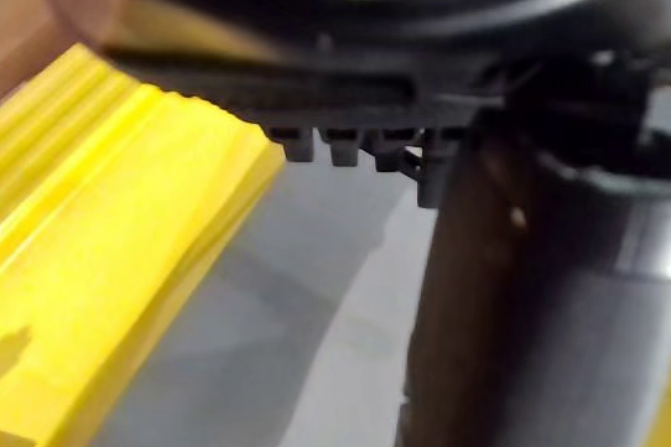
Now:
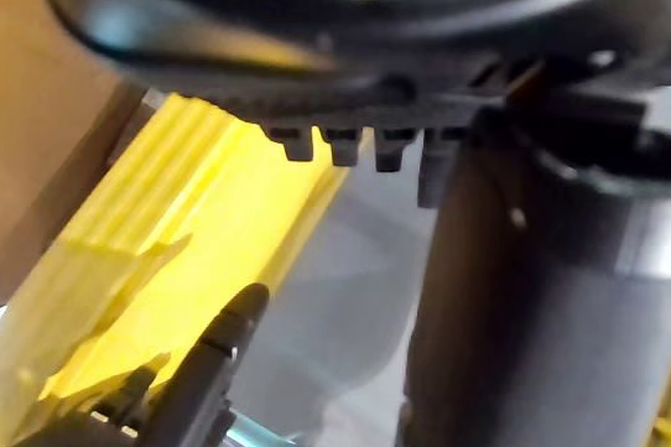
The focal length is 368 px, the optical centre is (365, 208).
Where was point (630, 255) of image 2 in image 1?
moved
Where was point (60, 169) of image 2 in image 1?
out of view
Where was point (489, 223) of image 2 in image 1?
on the gripper
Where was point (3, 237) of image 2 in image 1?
out of view
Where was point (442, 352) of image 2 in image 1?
on the gripper
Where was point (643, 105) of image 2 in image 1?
on the gripper
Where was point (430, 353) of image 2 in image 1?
on the gripper
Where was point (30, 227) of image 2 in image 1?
out of view
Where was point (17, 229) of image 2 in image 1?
out of view
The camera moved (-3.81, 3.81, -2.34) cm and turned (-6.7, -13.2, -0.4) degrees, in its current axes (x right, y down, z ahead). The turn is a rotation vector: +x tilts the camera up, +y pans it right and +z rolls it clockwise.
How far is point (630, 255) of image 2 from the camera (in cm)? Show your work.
In image 1: it moved, so can't triangulate
Depth: about 4.4 cm
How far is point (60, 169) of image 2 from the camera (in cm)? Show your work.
In image 1: out of view, so can't triangulate
Depth: about 45.0 cm
